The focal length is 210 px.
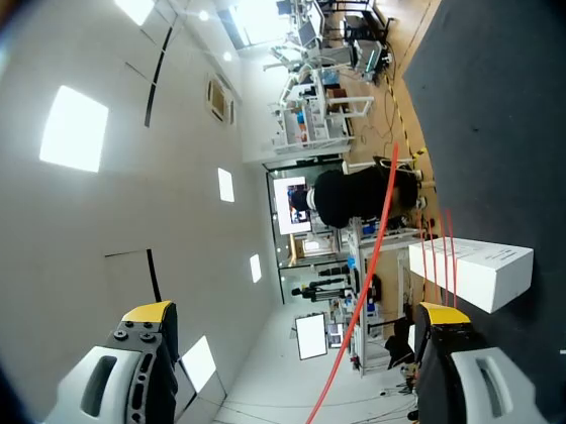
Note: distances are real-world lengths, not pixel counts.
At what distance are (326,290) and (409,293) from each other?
201.2cm

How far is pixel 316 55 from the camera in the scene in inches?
82.99

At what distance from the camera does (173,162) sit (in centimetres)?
228.8

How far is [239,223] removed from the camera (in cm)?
429.4

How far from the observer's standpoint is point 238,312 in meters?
3.508

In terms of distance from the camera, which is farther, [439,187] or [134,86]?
[134,86]

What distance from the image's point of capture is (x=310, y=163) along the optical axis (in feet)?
18.734

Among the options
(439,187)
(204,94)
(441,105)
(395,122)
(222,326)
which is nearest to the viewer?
(441,105)

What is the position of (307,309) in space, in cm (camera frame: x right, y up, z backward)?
(66.4, -272.4, -548.9)

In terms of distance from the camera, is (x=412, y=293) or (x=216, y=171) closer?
(x=412, y=293)

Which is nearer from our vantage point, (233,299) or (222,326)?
(222,326)

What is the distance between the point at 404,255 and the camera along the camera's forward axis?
6.202ft

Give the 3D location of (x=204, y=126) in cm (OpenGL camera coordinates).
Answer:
(-129.0, 138.5, -311.5)

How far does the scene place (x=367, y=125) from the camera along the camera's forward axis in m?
3.082

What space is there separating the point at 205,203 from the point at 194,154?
736 millimetres

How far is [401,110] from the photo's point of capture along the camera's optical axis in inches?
71.19

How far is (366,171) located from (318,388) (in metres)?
2.993

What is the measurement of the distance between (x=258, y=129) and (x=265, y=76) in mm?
1562

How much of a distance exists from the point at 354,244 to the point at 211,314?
2.165 metres

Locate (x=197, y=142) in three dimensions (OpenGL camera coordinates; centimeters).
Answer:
(-128.0, 102.5, -287.8)

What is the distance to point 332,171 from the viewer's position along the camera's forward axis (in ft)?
5.576

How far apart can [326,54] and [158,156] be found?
2.330 meters

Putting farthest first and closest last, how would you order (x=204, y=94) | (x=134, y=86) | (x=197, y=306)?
(x=204, y=94), (x=197, y=306), (x=134, y=86)
